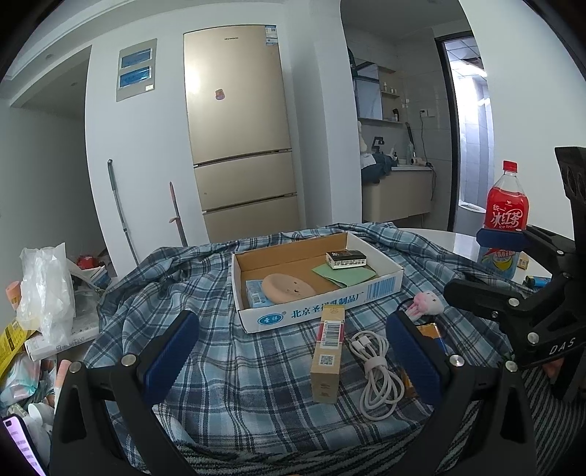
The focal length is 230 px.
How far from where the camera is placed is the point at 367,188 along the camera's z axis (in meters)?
1.483

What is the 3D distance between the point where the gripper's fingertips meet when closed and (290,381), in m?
0.125

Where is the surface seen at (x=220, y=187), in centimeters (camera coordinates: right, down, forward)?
(-37.2, -30.4, 107.5)

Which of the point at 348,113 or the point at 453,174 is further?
the point at 453,174

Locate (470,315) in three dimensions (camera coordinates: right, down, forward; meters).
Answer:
(0.244, 0.094, 0.229)

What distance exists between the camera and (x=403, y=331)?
0.091m

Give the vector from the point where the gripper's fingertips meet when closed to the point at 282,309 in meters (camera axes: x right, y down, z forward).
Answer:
(-0.013, 0.041, 0.134)

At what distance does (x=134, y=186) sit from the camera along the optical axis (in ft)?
4.295

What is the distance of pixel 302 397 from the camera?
18.2cm

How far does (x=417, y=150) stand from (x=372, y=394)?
2.311 meters

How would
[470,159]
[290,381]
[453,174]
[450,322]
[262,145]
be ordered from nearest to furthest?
[290,381]
[450,322]
[262,145]
[453,174]
[470,159]

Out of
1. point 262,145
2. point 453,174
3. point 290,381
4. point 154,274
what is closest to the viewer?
point 290,381

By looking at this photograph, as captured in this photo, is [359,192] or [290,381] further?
[359,192]

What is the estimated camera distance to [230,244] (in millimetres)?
488

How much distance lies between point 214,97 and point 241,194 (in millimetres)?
545

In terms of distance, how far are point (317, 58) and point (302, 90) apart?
1.058 feet

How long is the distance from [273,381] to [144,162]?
1678 mm

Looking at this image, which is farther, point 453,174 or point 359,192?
point 453,174

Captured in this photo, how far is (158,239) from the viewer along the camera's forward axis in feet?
4.952

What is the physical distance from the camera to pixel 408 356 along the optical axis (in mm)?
81

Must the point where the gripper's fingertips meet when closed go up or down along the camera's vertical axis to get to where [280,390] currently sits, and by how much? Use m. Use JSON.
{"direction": "down", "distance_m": 0.108}

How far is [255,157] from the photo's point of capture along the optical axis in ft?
3.540

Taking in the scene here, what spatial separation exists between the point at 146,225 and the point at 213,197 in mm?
795

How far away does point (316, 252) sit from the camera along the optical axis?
454mm

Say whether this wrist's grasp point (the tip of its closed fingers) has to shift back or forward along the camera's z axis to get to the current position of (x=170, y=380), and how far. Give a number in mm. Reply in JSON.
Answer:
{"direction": "back", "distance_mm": 61}

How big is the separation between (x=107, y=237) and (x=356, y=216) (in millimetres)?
1924

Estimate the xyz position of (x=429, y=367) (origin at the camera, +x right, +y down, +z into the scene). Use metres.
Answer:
(0.051, 0.045, 0.064)
